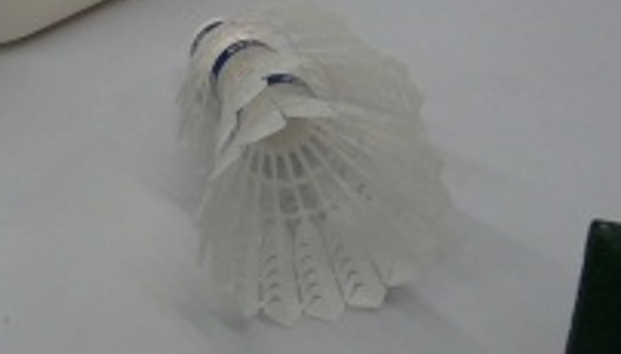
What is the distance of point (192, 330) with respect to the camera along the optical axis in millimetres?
178

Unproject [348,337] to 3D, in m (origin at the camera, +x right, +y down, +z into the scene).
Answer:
(0.010, 0.042, 0.179)

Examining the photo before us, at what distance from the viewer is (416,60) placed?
0.907ft

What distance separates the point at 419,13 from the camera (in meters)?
0.302

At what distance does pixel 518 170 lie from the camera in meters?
0.228

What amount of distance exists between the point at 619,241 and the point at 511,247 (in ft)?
0.412

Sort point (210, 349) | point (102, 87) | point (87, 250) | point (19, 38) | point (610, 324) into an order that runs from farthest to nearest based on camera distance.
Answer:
1. point (19, 38)
2. point (102, 87)
3. point (87, 250)
4. point (210, 349)
5. point (610, 324)

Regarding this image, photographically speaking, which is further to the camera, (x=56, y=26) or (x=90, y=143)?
(x=56, y=26)

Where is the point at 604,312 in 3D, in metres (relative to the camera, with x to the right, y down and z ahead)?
(0.033, 0.016, 0.081)

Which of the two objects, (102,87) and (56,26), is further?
(56,26)

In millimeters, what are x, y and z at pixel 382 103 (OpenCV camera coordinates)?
(19, -20, 187)

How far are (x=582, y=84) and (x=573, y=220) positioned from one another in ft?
0.238

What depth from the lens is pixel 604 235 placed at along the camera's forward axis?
8.2 cm

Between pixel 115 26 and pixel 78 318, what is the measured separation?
162 millimetres

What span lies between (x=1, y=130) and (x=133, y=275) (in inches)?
3.70

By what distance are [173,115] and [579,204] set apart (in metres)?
0.140

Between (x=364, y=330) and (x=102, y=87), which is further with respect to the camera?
(x=102, y=87)

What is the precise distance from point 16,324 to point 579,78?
21.6 centimetres

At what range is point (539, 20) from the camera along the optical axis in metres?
0.298

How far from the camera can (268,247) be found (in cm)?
19.4

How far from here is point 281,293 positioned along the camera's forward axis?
18.8 cm

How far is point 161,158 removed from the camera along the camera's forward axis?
9.07 inches

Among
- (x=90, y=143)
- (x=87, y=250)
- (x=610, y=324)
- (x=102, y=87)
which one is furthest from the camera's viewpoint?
(x=102, y=87)
